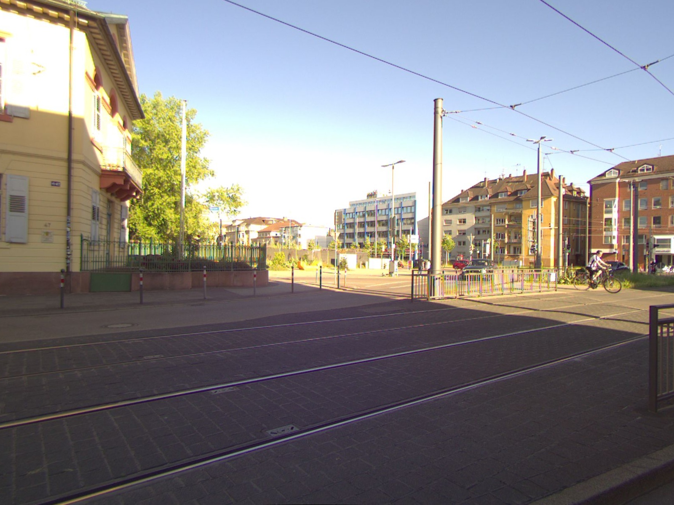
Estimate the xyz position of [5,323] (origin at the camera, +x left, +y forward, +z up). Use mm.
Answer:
(6616, 7914, -1367)

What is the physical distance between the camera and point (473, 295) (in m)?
14.3

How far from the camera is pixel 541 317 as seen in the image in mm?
9677

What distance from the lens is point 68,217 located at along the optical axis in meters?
13.3

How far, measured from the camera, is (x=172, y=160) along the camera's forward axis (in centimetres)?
5033

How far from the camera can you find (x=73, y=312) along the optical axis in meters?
9.71

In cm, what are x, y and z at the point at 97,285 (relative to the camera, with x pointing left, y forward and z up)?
(832, 1392, -111)

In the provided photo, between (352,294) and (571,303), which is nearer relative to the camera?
(571,303)

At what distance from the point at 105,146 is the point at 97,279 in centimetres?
544

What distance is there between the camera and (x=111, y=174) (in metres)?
15.9

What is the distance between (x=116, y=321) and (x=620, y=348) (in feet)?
29.8

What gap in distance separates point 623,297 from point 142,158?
52713 millimetres

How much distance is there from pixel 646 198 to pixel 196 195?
78.9 metres

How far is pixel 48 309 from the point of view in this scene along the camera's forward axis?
32.6ft

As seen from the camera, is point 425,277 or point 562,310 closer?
point 562,310

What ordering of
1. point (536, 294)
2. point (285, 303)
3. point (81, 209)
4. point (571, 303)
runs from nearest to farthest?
point (285, 303) < point (571, 303) < point (81, 209) < point (536, 294)

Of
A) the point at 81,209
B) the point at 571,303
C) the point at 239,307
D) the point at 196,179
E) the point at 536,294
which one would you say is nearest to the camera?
the point at 239,307

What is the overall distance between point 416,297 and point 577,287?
10.5 metres

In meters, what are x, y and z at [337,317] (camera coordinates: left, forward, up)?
(0.00, 9.02, -1.36)

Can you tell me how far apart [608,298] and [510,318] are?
745 centimetres

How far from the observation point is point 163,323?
26.8 feet

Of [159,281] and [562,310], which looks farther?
[159,281]

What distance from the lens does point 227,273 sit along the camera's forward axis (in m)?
17.1
